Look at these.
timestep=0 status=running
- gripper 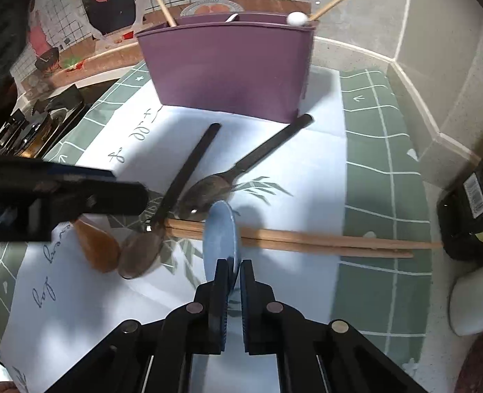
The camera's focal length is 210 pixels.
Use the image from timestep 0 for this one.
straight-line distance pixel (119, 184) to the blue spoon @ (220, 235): 0.067 metres
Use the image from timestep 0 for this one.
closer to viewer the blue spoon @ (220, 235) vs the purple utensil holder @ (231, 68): the blue spoon
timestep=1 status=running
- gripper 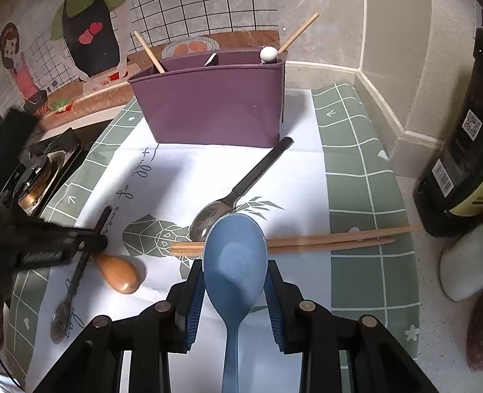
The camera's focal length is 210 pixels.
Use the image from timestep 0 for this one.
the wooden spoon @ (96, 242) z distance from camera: 0.132 metres
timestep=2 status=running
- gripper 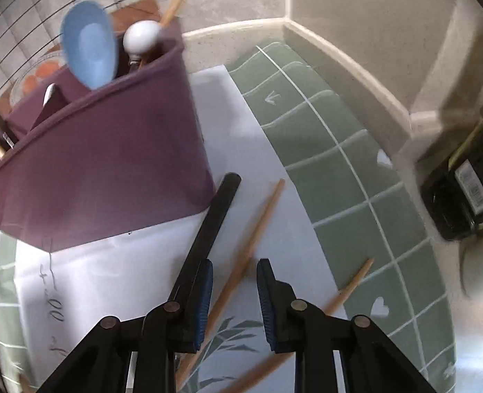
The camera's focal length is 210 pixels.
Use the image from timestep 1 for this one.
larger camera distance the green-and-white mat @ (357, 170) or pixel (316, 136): pixel (316, 136)
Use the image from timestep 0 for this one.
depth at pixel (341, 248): 0.135 metres
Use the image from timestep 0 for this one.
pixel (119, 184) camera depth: 0.096 metres
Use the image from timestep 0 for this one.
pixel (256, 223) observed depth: 0.155 metres
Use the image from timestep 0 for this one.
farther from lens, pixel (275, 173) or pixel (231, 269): pixel (275, 173)
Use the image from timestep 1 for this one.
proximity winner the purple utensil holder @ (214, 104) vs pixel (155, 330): pixel (155, 330)
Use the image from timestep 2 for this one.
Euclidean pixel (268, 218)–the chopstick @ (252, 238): 0.017 metres
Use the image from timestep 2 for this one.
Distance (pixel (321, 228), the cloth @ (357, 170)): 0.054 metres
